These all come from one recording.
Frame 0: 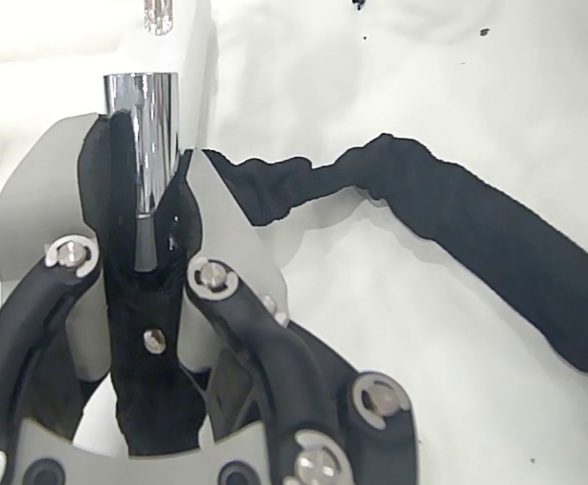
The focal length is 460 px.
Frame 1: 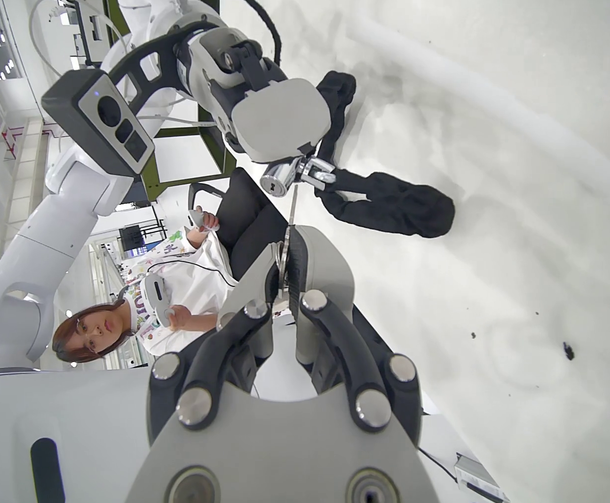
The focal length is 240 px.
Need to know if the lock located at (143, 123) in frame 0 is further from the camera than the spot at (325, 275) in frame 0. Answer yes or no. no
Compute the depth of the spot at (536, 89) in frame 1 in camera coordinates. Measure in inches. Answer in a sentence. The spot at (536, 89) in frame 1 sits about 4.6 inches away.
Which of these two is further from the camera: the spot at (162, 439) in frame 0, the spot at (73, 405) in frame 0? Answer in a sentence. The spot at (162, 439) in frame 0 is further.
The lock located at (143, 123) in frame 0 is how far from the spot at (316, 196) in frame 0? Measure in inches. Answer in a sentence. I'd say 5.5 inches.
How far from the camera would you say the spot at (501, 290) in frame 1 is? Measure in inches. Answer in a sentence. The spot at (501, 290) in frame 1 sits about 7.9 inches away.
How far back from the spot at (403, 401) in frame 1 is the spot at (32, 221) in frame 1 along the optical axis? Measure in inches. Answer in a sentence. It's 9.7 inches farther away.
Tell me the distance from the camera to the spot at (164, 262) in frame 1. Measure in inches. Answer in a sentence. I'd estimate 36.0 inches.
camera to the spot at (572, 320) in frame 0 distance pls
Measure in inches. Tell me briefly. 7.6 inches or so.
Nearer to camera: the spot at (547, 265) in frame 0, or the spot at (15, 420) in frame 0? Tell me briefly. Should be the spot at (15, 420) in frame 0.
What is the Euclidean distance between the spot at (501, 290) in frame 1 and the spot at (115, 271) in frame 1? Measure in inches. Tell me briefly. About 238.9 inches apart.
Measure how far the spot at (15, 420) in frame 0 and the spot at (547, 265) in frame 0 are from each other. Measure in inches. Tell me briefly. roughly 7.4 inches
